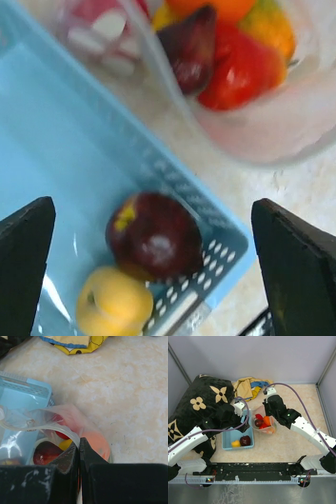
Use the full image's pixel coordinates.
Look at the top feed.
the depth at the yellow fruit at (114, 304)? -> About 30.2 centimeters from the camera.
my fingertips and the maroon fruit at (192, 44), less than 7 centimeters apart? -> no
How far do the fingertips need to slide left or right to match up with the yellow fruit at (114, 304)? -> Maybe 3.1 centimeters left.
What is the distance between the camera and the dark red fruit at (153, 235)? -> Around 29.7 centimeters.
